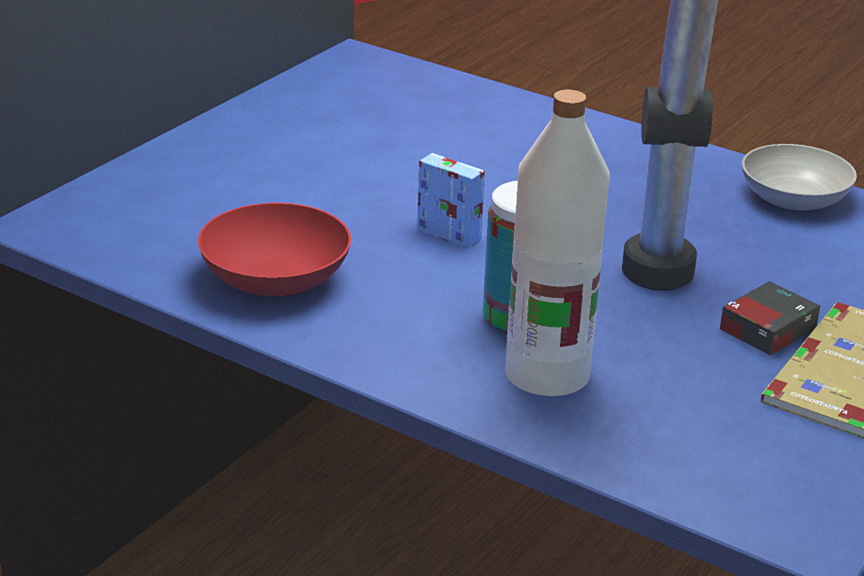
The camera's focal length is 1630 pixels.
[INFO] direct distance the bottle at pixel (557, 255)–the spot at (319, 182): 0.55 m
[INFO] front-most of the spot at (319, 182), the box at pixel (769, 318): the box at pixel (769, 318)
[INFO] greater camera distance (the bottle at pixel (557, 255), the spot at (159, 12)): the spot at (159, 12)
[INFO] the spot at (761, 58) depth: 3.99 m
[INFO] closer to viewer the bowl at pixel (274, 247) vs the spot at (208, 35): the bowl at pixel (274, 247)
